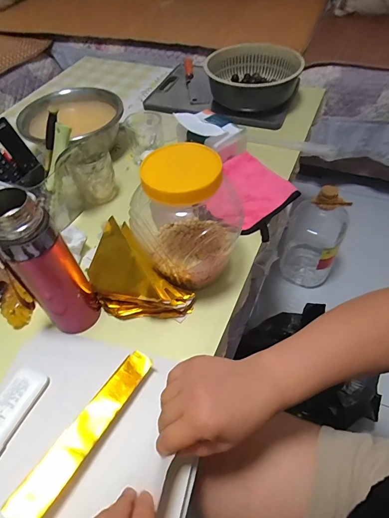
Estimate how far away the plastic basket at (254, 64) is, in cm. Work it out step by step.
Opposite edges: (203, 67), (304, 67)
Real span ≈ 23.6 cm
Span in the image = 304 - 203 = 101 px
Focal length ≈ 340 px
Distance from the camera = focal length * real span / span in the image = 340 * 23.6 / 101 = 79.4 cm
